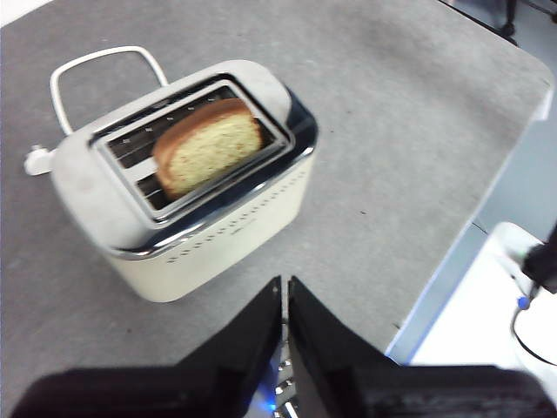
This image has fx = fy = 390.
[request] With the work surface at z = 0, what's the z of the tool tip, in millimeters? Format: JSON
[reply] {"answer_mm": 375}
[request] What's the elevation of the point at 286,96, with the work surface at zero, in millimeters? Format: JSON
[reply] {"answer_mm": 181}
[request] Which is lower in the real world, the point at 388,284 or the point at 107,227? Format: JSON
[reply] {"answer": "point at 388,284"}
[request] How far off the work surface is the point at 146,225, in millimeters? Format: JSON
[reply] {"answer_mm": 182}
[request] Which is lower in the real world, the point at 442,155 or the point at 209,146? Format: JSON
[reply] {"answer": "point at 442,155"}
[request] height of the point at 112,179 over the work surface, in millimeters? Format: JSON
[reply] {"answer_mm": 182}
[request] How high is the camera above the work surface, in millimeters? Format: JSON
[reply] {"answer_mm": 505}
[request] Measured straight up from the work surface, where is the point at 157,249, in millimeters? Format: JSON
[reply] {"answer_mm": 179}
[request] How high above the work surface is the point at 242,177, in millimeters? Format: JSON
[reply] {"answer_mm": 183}
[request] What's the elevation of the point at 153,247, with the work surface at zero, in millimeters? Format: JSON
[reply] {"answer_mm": 181}
